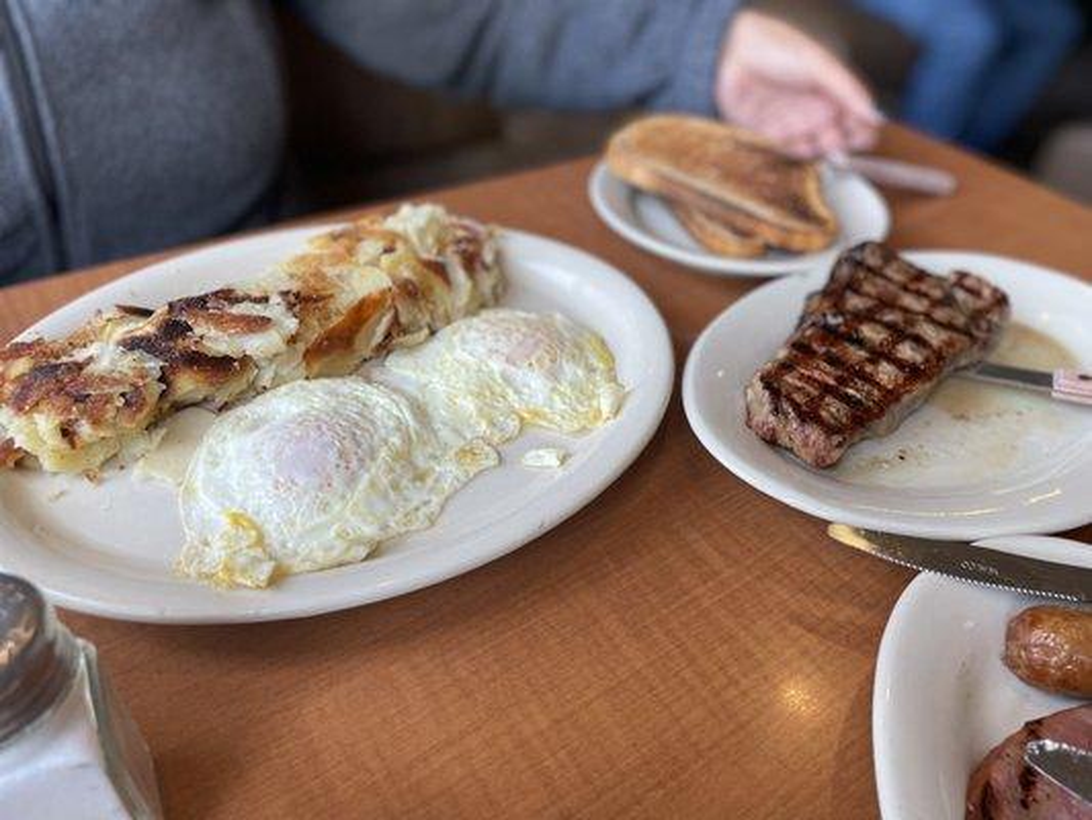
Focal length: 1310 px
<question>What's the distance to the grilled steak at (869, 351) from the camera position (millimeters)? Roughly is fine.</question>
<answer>~558 mm.</answer>
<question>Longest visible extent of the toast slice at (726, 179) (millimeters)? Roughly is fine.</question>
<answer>~131 mm.</answer>
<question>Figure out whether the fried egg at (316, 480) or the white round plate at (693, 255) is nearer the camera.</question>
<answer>The fried egg.</answer>
